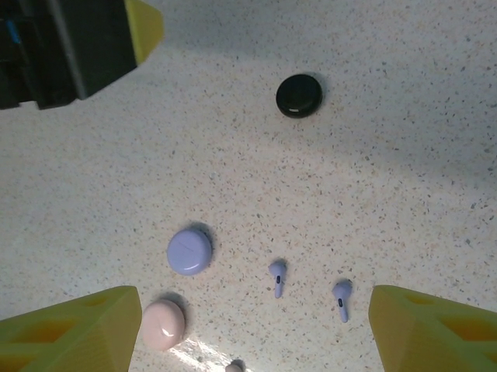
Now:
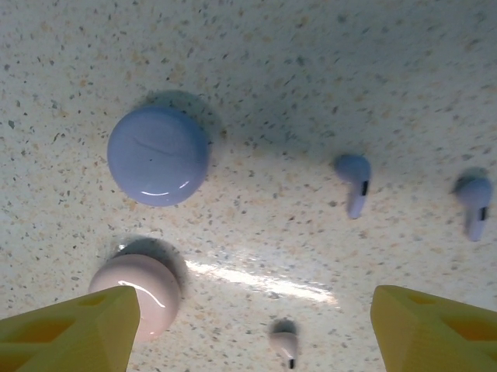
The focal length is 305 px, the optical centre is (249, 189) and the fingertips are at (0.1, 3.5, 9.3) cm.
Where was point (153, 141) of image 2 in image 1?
[186, 244]
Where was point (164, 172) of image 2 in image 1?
[188, 259]
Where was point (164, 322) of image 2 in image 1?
[169, 344]
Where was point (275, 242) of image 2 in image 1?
[237, 306]
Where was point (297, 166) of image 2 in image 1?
[252, 265]
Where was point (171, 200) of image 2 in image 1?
[189, 273]
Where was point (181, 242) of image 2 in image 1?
[191, 298]
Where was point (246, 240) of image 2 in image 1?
[223, 303]
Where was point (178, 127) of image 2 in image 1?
[198, 239]
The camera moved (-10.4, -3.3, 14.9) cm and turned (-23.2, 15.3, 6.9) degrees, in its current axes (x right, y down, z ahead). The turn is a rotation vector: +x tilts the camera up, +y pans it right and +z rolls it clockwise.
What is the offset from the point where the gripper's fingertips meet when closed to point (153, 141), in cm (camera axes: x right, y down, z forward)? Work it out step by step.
In image 1: (186, 244)
Lens distortion: small
Without the rotation = (186, 244) rotated by (23.2, -15.3, -6.9) degrees = (93, 131)
Disparity in x = 93 - 153 = -60 px
Pixels from centre = 93 - 249 = -156 px
Depth = (focal length · move right - pixels from centre · move ahead) / disparity = (305 · (-10.4) - (-156) · 14.9) / (-60) = (-3172 - (-2324.4)) / (-60) = -847.6 / (-60) = 14.1 cm
Right of the camera = (x - centre x) · depth / focal length = (153 - 249) · 14.1 / 305 = -4.4 cm
Down from the camera = (y - centre y) · depth / focal length = (141 - 189) · 14.1 / 305 = -2.2 cm
Offset = (right, down, depth) - fingertips = (-4.4, -2.2, 14.1) - (0.1, 3.5, 9.3) = (-4.5, -5.7, 4.8) cm
Between the fingers? no
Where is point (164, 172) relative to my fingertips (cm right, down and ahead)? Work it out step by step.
In image 1: (188, 259)
Lens distortion: small
Without the rotation = (188, 259) rotated by (23.2, -15.3, -6.9) degrees = (99, 147)
Disparity in x = 99 - 164 = -65 px
Pixels from centre = 99 - 249 = -150 px
Depth = (focal length · move right - pixels from centre · move ahead) / disparity = (305 · (-10.4) - (-150) · 14.9) / (-65) = (-3172 - (-2235)) / (-65) = -937 / (-65) = 14.4 cm
Right of the camera = (x - centre x) · depth / focal length = (164 - 249) · 14.4 / 305 = -4.0 cm
Down from the camera = (y - centre y) · depth / focal length = (172 - 189) · 14.4 / 305 = -0.8 cm
Offset = (right, down, depth) - fingertips = (-4.0, -0.8, 14.4) - (0.1, 3.5, 9.3) = (-4.1, -4.3, 5.1) cm
Between the fingers? no
